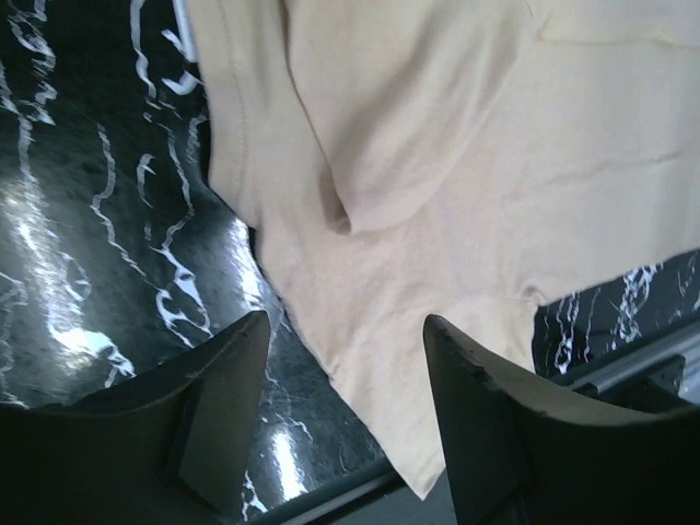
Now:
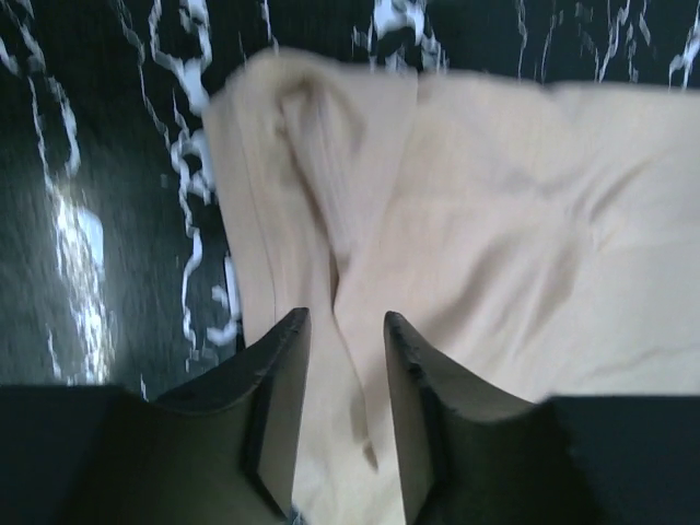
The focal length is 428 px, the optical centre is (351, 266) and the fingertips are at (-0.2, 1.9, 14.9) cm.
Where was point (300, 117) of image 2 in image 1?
out of view
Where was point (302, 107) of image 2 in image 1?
out of view
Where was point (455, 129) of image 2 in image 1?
out of view
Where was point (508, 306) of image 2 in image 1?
[458, 69]
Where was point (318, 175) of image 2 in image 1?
out of view
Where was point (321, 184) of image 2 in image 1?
out of view
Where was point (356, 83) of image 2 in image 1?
out of view
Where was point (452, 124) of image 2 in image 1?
out of view
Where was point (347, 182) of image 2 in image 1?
out of view
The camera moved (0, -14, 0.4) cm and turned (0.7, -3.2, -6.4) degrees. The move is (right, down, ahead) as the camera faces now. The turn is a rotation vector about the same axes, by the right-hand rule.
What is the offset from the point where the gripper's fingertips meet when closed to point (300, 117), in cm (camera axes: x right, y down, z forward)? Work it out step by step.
Same point in image 1: out of view, so can't triangulate
Depth: about 19.7 cm
Right of the camera = (x - centre x) * depth / focal length = (300 - 351) * 19.7 / 428 = -2.3 cm
Down from the camera = (y - centre y) * depth / focal length = (117 - 266) * 19.7 / 428 = -6.9 cm
Offset = (right, down, depth) - fingertips = (-2.3, -6.9, 19.7) - (-0.2, 1.9, 14.9) = (-2.1, -8.8, 4.8) cm
Would the fingertips close on that exact spot? no
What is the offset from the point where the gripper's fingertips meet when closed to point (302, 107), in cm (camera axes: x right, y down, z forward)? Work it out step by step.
Same point in image 1: out of view, so can't triangulate
Depth: about 19.6 cm
Right of the camera = (x - centre x) * depth / focal length = (302 - 351) * 19.6 / 428 = -2.2 cm
Down from the camera = (y - centre y) * depth / focal length = (107 - 266) * 19.6 / 428 = -7.3 cm
Offset = (right, down, depth) - fingertips = (-2.2, -7.3, 19.6) - (-0.2, 1.9, 14.9) = (-2.0, -9.2, 4.7) cm
Would the fingertips close on that exact spot? no
